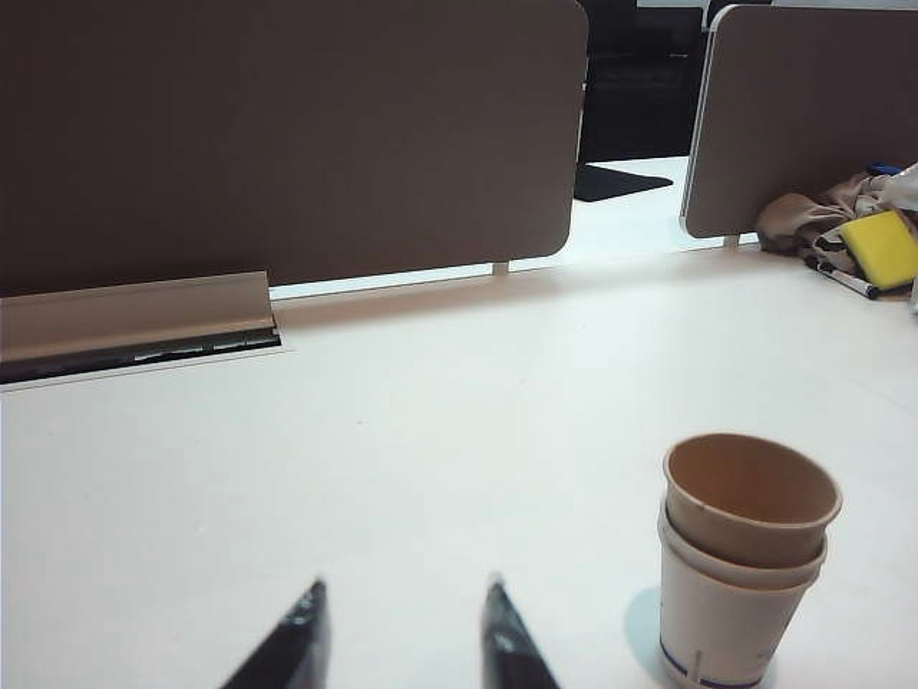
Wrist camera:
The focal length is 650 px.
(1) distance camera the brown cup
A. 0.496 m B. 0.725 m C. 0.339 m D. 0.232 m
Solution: C. 0.339 m
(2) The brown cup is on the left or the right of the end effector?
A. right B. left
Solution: A. right
